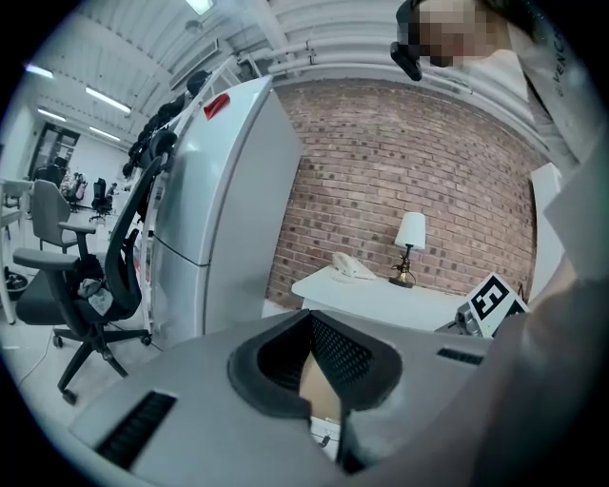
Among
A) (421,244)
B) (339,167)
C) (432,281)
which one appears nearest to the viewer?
(421,244)

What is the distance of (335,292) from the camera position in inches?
14.02

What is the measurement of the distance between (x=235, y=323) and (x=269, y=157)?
0.870 meters

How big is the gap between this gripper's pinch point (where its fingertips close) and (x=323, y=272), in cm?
46.0

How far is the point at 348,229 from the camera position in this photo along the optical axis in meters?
0.859

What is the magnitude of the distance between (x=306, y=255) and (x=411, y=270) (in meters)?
0.654

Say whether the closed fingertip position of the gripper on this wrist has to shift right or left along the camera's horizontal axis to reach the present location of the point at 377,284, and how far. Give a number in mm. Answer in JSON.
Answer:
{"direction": "right", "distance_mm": 291}

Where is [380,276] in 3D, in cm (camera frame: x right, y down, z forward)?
(44.0, 21.2, 78.5)

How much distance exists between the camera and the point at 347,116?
901 mm

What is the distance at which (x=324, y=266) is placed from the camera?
0.889m

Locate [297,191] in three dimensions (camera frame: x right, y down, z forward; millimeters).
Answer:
(-61, -347, 977)

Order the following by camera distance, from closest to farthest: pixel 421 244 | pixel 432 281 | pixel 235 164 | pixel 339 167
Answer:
pixel 235 164, pixel 421 244, pixel 432 281, pixel 339 167

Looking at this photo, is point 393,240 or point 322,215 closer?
point 393,240

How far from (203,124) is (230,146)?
345 mm

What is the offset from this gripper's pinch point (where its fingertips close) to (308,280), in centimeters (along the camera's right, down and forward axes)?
(0.0, 6.1, 29.7)

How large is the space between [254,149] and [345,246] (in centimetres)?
70.4

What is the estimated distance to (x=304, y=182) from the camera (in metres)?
0.965

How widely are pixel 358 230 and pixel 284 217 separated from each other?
0.507 m

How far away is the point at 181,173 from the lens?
49.2 cm

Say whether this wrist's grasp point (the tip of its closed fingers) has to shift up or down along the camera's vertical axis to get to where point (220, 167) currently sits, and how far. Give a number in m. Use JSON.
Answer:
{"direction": "up", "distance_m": 0.300}

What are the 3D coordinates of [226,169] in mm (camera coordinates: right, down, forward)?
(-269, -242, 423)

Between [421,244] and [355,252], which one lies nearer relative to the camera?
[421,244]

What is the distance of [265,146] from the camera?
565 millimetres

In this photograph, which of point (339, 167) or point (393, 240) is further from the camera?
point (339, 167)

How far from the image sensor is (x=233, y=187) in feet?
1.578

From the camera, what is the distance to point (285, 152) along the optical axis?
734 millimetres

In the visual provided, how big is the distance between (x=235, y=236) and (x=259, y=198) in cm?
21.2
